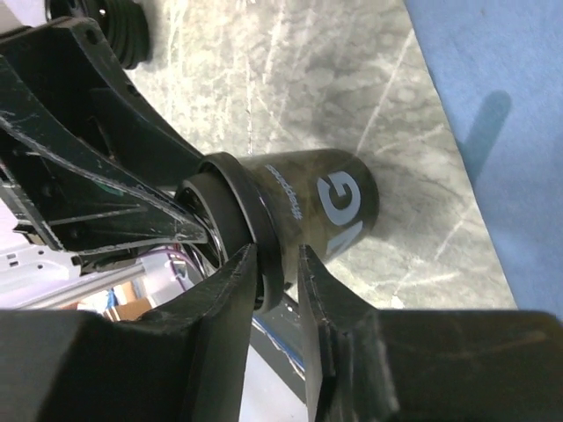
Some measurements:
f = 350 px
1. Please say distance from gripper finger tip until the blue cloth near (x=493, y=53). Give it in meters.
Approximately 0.12 metres.
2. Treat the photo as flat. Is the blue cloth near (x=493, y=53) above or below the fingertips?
Above.
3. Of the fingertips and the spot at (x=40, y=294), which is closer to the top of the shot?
The fingertips.
